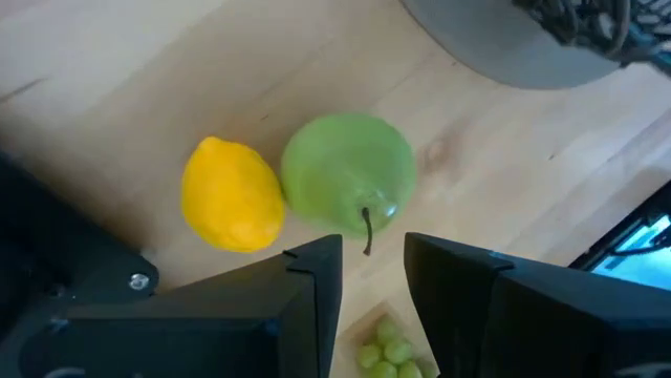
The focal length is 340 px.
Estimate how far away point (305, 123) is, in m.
0.21
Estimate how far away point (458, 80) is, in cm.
23.4
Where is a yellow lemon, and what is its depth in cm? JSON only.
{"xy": [232, 196], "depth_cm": 16.7}
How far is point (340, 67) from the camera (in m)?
0.20
